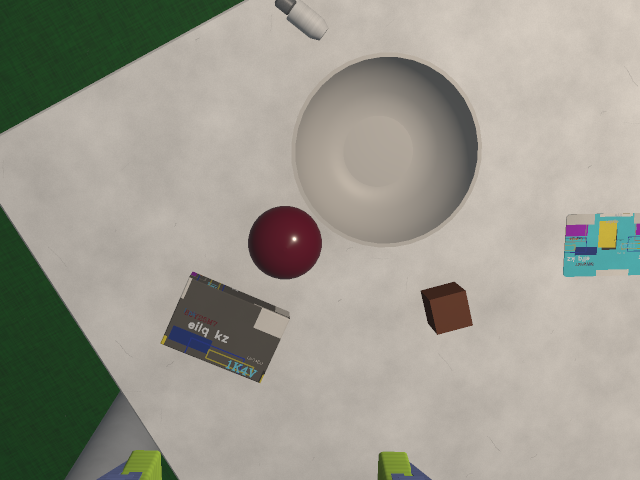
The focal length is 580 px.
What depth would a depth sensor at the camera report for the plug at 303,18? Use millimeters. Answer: 430 millimetres
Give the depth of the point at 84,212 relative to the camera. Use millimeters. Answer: 459 millimetres
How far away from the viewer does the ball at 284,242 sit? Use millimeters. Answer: 417 millimetres
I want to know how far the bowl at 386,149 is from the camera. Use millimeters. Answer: 464 millimetres
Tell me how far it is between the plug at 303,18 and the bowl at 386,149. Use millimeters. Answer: 118 millimetres
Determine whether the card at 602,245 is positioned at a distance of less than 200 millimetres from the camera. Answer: No
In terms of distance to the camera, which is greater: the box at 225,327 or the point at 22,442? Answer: The point at 22,442
